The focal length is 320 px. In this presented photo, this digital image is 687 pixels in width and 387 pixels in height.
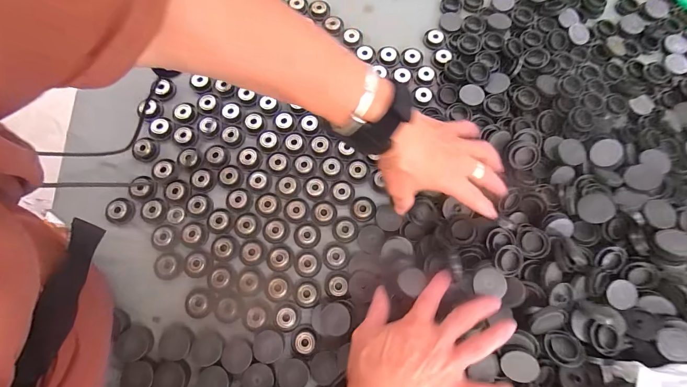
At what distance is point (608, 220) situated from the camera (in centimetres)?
36.4

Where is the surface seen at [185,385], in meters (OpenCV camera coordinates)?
(-0.170, 0.207, 0.342)

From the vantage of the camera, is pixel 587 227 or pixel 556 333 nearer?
pixel 556 333

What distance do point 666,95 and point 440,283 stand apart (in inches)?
17.26

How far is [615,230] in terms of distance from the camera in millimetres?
362

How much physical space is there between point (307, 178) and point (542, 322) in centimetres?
29.8

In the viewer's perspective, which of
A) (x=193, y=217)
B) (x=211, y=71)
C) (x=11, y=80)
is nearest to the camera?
(x=11, y=80)

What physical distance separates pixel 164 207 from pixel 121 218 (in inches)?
2.24

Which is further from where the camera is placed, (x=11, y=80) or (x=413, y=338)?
(x=413, y=338)

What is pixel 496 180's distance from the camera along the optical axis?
334 mm

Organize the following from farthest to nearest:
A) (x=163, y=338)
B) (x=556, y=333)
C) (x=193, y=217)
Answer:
1. (x=193, y=217)
2. (x=163, y=338)
3. (x=556, y=333)

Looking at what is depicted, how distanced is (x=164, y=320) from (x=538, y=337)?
15.80 inches

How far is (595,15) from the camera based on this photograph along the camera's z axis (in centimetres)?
47.3

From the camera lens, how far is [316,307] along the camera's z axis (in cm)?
36.5

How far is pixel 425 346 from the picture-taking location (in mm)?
267

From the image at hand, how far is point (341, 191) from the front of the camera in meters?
0.397

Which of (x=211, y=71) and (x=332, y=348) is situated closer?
(x=211, y=71)

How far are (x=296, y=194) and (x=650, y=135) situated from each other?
1.505 feet

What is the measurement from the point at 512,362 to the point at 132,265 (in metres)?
0.428

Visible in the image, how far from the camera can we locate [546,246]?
1.127 ft

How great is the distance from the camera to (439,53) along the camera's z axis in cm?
45.5

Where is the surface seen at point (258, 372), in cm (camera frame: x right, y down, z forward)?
(-9.0, 19.0, 33.7)

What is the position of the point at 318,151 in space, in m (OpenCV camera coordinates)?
(-0.033, -0.054, 0.413)
